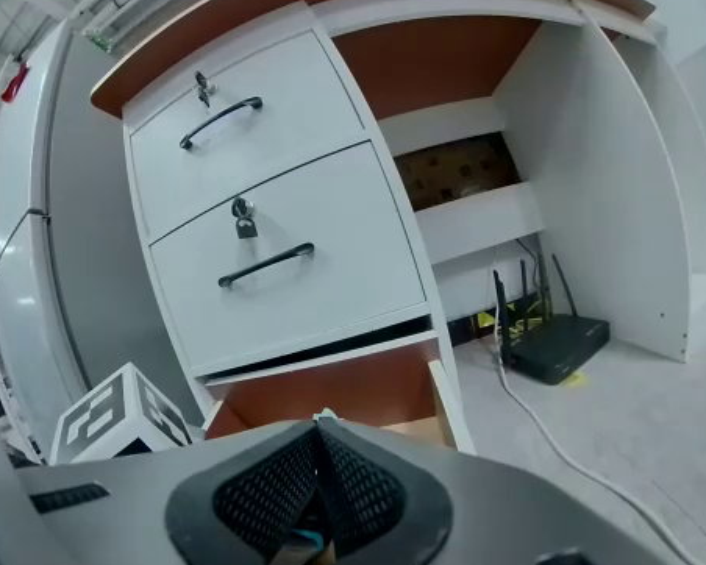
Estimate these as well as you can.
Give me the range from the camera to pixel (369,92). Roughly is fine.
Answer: About 46 cm
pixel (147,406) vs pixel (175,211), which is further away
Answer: Pixel (175,211)
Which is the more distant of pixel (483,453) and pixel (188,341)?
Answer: Pixel (483,453)
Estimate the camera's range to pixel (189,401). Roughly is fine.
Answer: About 53 cm
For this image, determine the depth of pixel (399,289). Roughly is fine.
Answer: About 23 cm
